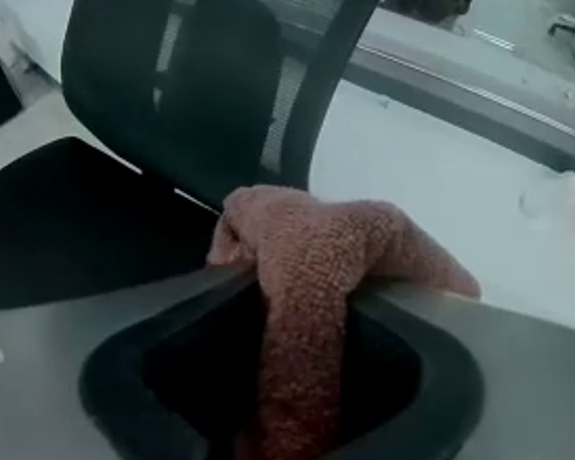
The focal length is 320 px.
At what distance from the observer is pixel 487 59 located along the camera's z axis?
61.1 cm

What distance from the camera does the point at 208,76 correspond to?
33.6 centimetres

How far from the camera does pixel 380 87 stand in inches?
23.66

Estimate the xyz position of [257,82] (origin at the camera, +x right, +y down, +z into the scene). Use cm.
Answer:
(-3.5, -15.6, 31.7)

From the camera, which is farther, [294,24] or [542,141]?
[542,141]

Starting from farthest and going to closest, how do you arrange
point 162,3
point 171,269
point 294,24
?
point 171,269
point 162,3
point 294,24

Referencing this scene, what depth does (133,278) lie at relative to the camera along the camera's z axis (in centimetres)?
41.5

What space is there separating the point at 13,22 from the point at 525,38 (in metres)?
1.86

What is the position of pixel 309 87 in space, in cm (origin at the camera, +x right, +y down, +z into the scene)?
(2.2, -14.2, 29.7)

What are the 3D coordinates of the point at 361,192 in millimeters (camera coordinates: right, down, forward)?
(121, -58, 515)

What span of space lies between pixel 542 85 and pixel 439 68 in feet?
0.89

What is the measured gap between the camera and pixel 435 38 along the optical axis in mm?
650

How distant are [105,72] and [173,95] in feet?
0.45

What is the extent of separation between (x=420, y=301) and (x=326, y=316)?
2.6 cm

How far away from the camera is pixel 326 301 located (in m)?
0.09

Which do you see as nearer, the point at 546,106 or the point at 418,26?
the point at 546,106

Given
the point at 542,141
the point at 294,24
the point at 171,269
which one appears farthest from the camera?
the point at 542,141

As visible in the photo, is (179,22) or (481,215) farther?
(481,215)

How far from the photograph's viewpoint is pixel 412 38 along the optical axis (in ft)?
2.14

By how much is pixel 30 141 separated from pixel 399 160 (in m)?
1.29

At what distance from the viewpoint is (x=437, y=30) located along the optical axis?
2.121 ft

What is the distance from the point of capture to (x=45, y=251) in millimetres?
403

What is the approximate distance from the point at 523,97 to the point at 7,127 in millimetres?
1756
